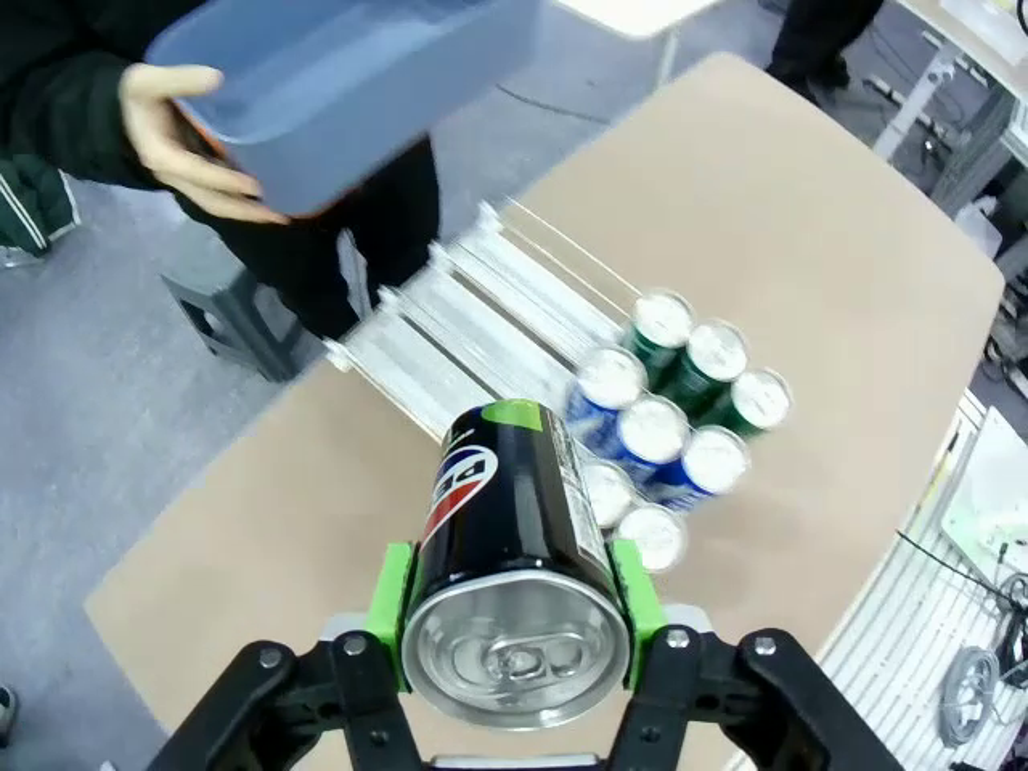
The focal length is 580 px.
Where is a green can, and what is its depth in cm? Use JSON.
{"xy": [662, 317], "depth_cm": 46.0}
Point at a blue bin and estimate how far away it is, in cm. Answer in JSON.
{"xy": [312, 113], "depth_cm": 31.6}
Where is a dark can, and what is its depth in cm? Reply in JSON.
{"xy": [516, 635], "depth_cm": 11.0}
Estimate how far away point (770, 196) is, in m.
0.678
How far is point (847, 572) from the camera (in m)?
0.521
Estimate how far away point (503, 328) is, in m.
0.603
